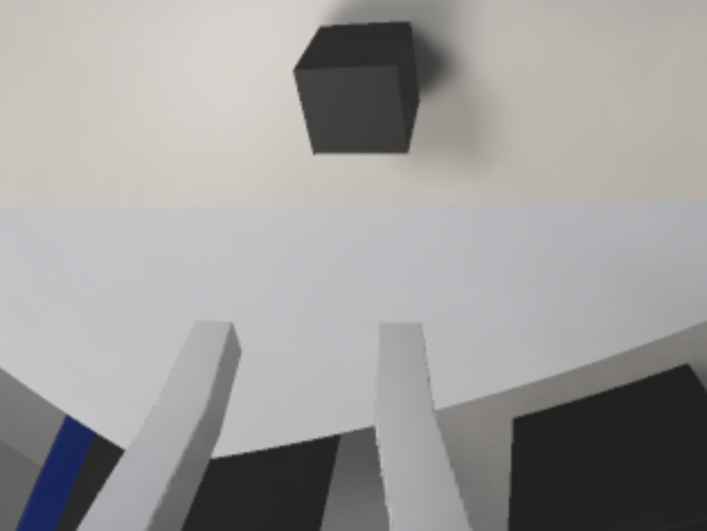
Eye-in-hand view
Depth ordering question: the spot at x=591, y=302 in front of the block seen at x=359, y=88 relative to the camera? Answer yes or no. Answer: no
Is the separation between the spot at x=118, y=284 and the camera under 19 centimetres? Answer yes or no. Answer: no
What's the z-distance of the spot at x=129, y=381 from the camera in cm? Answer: 42.7
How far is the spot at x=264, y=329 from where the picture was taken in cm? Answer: 32.7
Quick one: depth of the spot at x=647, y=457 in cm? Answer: 138.2
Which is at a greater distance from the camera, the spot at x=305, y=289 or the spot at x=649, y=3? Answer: spot at x=305, y=289
